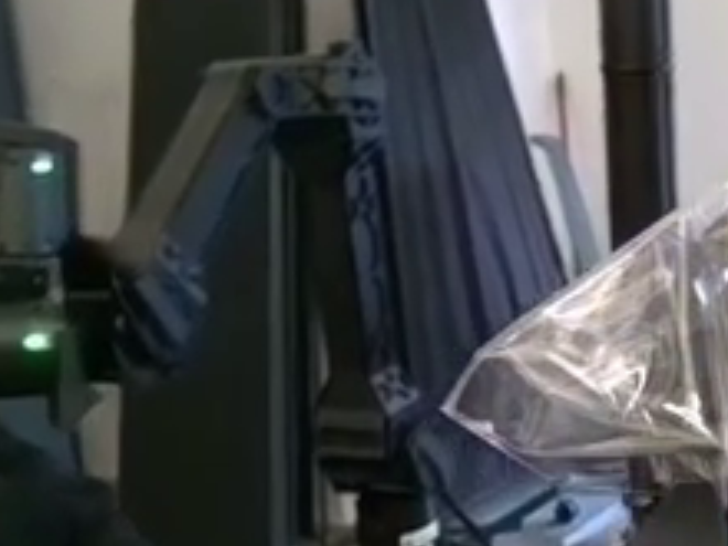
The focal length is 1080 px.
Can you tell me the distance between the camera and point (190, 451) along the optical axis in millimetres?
3050

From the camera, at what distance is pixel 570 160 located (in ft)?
12.037

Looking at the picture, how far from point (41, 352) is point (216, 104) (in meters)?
0.219

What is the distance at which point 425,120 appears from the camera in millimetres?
3045

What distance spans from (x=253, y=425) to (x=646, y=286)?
283.8cm

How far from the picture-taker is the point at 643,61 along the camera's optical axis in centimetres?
61.7

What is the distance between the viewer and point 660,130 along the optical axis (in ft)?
2.040

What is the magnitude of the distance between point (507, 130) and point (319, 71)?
2.720 meters

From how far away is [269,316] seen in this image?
9.457 ft

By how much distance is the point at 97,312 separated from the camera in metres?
0.540

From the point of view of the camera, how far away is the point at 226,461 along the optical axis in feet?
9.758

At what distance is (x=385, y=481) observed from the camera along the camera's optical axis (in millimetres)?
833

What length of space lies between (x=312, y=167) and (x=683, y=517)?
0.642 metres

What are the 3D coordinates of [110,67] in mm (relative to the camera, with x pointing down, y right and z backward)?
(-550, -649, -3184)

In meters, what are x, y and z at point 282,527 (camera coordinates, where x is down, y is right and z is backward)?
(0.668, -0.196, -2.906)

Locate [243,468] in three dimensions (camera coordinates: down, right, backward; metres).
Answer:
(0.512, -0.295, -2.936)
